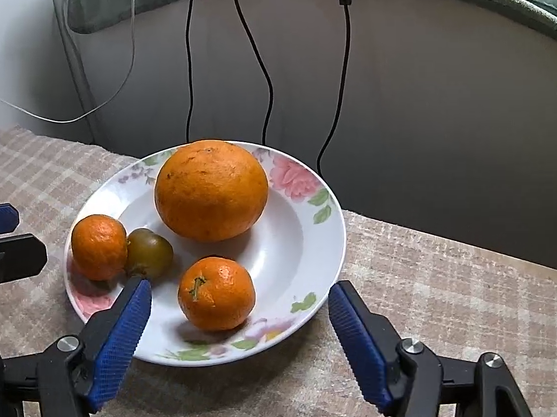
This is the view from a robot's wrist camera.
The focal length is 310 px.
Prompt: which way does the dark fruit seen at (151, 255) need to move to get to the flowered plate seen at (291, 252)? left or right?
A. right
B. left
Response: A

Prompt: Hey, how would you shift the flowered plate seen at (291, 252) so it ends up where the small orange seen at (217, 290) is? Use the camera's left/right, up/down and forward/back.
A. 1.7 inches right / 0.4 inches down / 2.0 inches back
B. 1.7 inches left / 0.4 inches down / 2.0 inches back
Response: B

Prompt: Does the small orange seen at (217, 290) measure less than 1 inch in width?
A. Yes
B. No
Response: B

